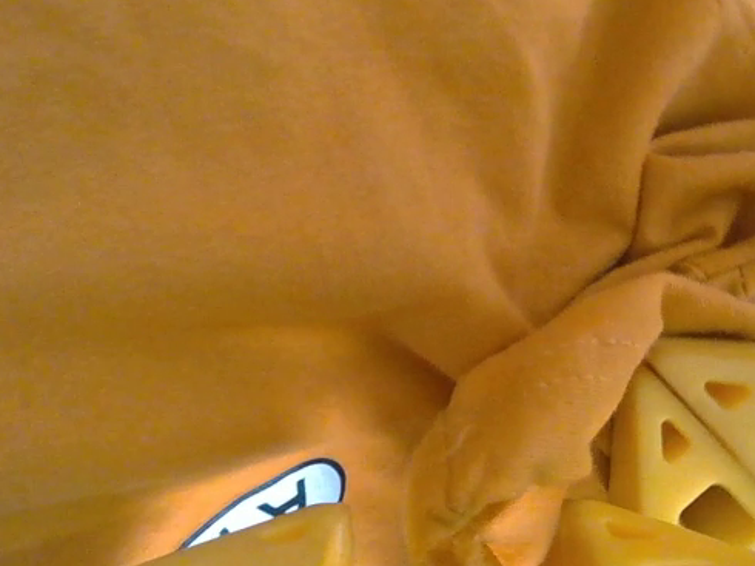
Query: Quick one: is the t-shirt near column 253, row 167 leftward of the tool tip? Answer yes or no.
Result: yes
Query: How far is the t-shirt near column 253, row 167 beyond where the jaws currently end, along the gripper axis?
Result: about 0.012 metres
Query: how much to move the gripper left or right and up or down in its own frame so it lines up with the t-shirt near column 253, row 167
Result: left by 0.027 metres, up by 0.054 metres
